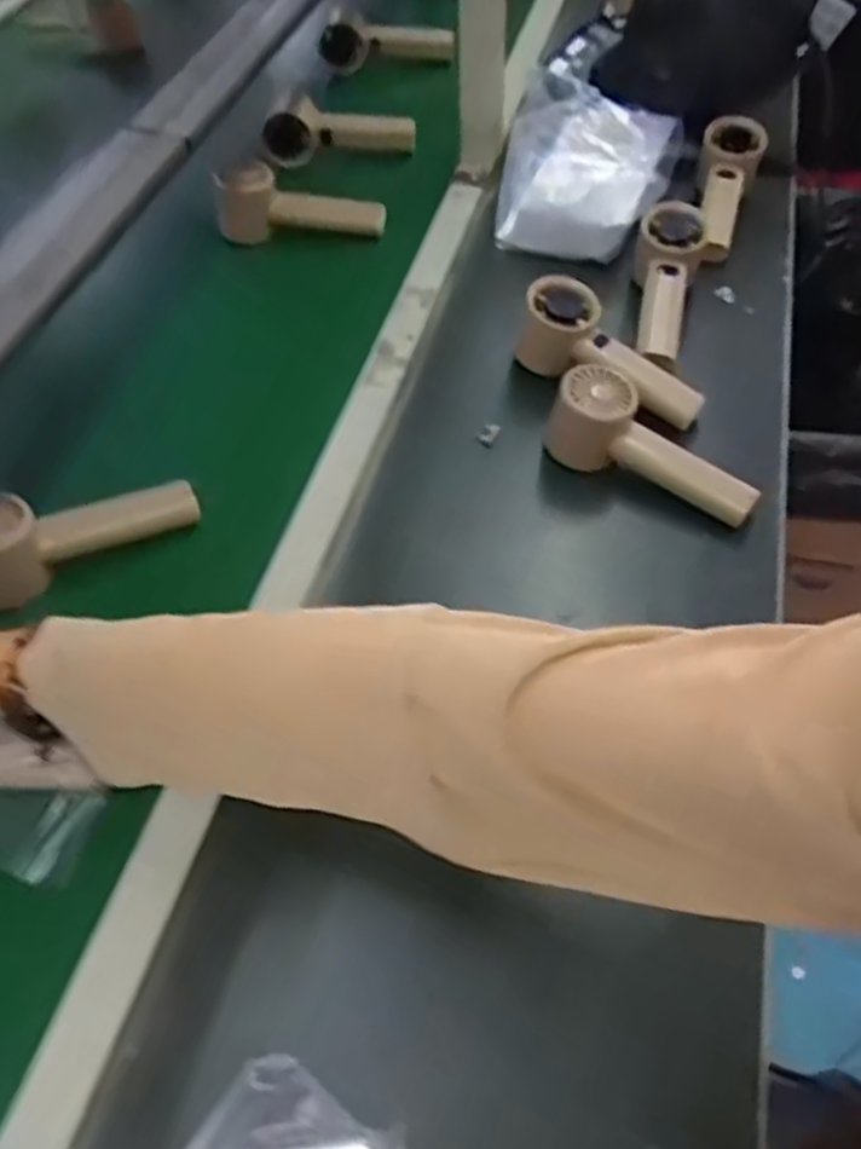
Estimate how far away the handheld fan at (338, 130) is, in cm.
92.8
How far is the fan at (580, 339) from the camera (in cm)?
71.1
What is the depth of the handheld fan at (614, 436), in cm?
65.5
